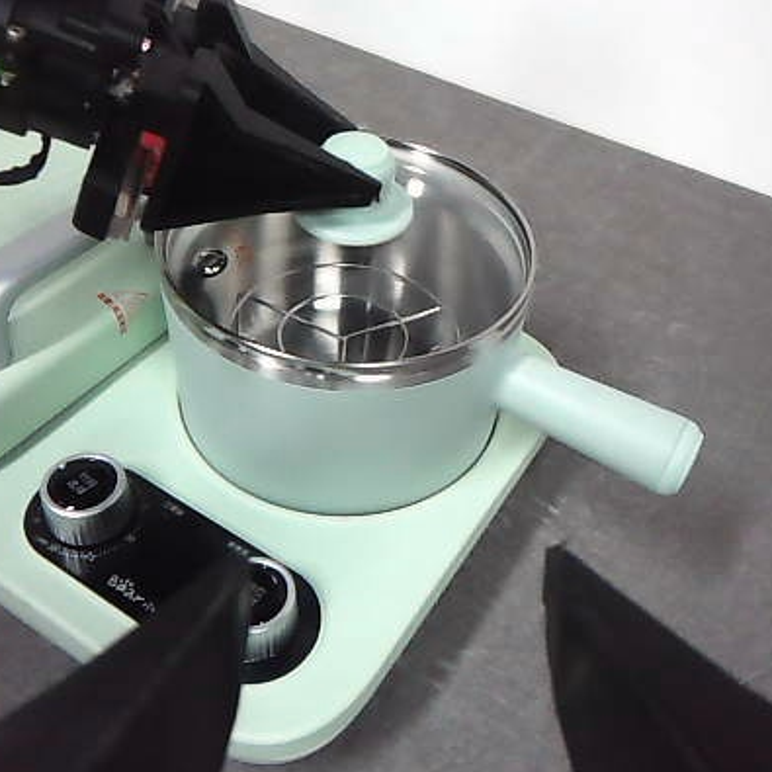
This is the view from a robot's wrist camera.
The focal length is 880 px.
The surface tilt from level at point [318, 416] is 90 degrees.
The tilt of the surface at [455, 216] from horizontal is 35 degrees.
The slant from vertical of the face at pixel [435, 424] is 1 degree.
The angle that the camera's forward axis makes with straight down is 44 degrees.
